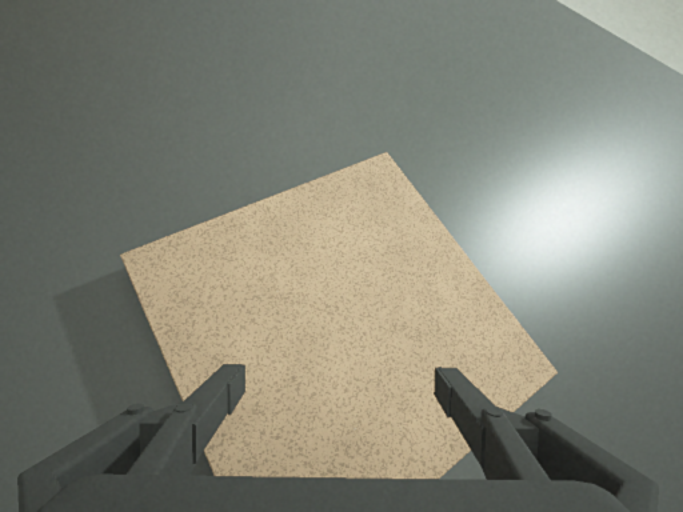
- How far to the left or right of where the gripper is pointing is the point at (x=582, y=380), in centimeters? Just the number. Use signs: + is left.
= -19.6
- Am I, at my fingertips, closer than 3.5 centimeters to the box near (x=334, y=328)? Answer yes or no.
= no
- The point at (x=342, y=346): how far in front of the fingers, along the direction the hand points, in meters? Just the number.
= 0.075
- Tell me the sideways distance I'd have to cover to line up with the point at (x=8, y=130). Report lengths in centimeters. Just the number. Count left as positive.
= 27.1
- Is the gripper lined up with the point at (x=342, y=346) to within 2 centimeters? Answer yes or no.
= yes
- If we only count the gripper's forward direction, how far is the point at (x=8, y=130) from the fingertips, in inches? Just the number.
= 5.4
